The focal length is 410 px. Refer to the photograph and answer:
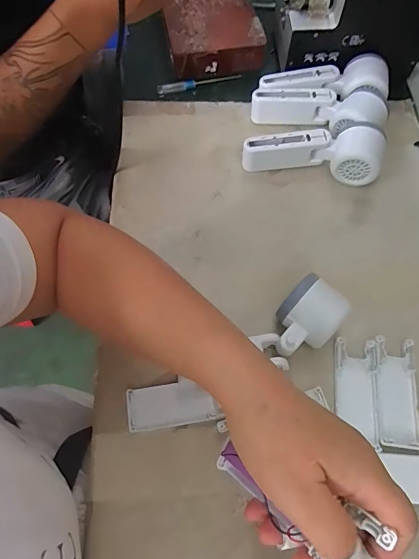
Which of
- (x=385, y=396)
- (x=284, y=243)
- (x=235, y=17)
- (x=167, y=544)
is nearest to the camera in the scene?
(x=167, y=544)

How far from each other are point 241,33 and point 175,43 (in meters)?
0.090

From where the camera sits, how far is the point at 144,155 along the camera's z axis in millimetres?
507

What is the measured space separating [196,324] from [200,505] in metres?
0.205

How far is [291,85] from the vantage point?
51.8 centimetres

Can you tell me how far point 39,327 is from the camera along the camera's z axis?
44.05 inches

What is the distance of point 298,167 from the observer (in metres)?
0.505

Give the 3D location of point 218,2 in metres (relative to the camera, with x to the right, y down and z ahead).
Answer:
(0.013, -0.395, 0.579)

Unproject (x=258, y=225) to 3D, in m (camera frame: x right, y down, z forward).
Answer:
(0.057, -0.063, 0.473)

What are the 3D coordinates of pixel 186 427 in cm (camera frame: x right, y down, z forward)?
(-2.1, 13.8, 37.8)

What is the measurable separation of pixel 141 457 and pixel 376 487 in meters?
0.231

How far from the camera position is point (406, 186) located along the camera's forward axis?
0.496 metres

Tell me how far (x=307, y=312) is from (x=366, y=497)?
20.0 centimetres

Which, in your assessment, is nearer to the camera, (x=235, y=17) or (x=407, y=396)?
(x=407, y=396)

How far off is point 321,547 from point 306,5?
22.51 inches

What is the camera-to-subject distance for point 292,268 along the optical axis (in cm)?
45.0

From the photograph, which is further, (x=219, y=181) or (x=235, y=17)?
(x=235, y=17)

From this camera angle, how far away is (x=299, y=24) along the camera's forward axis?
0.513 m

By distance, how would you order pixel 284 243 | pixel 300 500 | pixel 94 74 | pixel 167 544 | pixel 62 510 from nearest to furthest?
pixel 300 500 < pixel 62 510 < pixel 167 544 < pixel 284 243 < pixel 94 74

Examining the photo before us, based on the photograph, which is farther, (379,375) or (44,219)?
(379,375)

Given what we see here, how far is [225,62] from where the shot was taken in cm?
56.1

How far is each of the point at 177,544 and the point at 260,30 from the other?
0.612 m

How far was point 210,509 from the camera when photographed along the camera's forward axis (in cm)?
35.5
